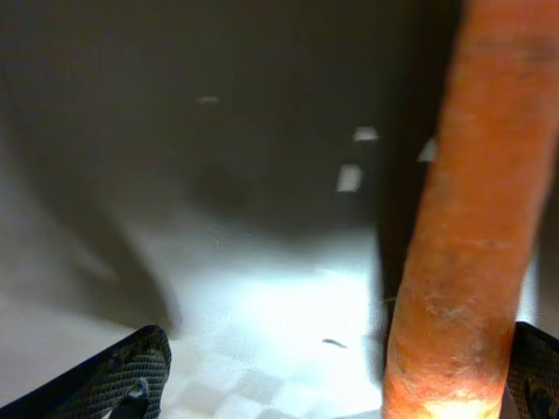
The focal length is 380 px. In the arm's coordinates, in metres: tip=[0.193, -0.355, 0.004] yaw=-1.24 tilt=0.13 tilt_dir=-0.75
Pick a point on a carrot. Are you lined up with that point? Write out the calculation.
Carrot: pixel (522, 36)
Where the gripper would land: (327, 321)
Error right in the picture ≈ 0.033 m
Error up in the picture ≈ 0.071 m
Picture right, in the arm's axes = (cos(yaw), sin(yaw)) = (cos(-1.24), sin(-1.24)) = (0.325, -0.946)
Picture up, in the arm's axes = (-sin(yaw), cos(yaw)) = (0.946, 0.325)
Move = error right × picture right + error up × picture up = 0.033 × (0.325, -0.946) + 0.071 × (0.946, 0.325) = (0.078, -0.008) m
New position = tip + move = (0.193, -0.355) + (0.078, -0.008) = (0.271, -0.363) m
Distance to move = √(0.078² + (-0.008)²) = 0.078 m
Lined up (within 0.02 m)? 0.078 ≥ 0.02, so no
